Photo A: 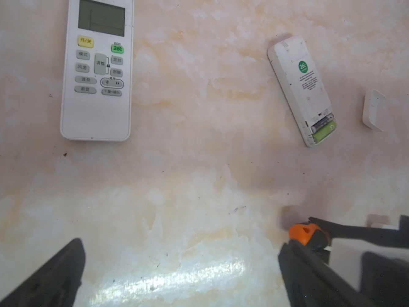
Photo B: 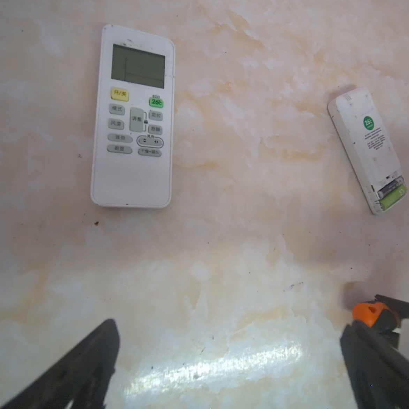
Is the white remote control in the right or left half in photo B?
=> right
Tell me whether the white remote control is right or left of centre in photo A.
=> right
